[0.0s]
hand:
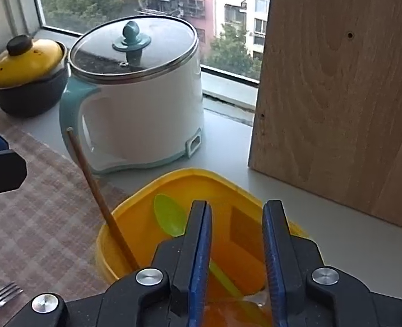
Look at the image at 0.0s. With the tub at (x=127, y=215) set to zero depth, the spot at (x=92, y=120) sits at 5 inches.
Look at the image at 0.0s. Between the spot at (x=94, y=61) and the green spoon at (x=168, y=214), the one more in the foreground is the green spoon at (x=168, y=214).
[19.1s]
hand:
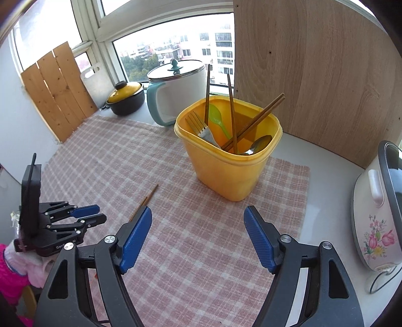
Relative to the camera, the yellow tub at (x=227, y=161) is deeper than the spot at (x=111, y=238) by 4 inches.
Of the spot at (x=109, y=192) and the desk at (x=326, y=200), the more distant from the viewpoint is the spot at (x=109, y=192).
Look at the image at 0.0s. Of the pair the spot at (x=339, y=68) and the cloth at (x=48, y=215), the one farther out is the cloth at (x=48, y=215).
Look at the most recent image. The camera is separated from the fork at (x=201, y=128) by 10 inches.
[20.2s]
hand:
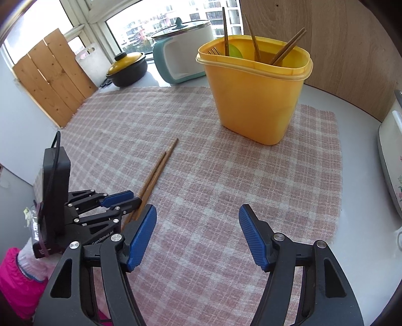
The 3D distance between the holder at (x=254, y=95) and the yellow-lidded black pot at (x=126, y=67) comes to 18 inches.
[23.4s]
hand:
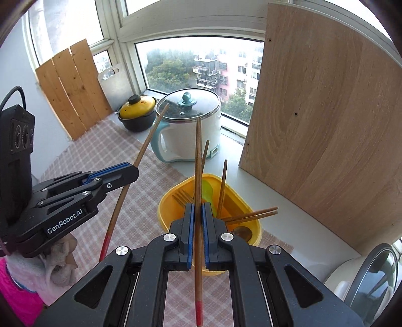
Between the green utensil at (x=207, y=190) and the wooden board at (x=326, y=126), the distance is 10 inches.
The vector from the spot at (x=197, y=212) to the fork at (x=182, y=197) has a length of 5 inches.
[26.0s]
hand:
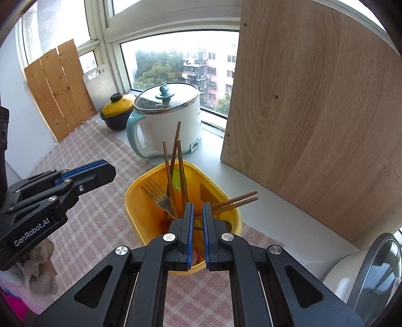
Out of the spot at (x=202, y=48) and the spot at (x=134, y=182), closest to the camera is the spot at (x=134, y=182).
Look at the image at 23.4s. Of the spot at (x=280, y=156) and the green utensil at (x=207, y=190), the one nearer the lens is the green utensil at (x=207, y=190).
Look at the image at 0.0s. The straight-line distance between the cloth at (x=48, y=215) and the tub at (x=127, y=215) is 8 inches.
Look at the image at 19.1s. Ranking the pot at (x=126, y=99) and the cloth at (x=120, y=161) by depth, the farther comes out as the pot.
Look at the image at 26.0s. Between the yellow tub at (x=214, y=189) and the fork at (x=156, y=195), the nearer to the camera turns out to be the yellow tub.
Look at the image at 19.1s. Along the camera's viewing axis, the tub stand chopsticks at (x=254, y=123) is 9 inches out.
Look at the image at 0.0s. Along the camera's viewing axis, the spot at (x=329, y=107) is 14 inches out.
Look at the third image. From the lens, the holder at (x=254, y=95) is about 6 inches away.
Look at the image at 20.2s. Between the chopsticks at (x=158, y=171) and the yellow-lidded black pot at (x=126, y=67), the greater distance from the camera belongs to the yellow-lidded black pot.
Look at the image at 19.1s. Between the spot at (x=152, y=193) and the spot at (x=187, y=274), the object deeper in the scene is the spot at (x=152, y=193).
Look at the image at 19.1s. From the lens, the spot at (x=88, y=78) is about 21 inches away.
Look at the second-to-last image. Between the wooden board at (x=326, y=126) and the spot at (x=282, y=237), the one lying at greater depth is the spot at (x=282, y=237).
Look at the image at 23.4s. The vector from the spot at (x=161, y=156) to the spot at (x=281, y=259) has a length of 14 inches.
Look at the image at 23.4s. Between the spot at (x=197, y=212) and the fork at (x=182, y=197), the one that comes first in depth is the spot at (x=197, y=212).
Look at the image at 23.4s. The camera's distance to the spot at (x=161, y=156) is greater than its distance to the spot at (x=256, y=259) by 13 inches.
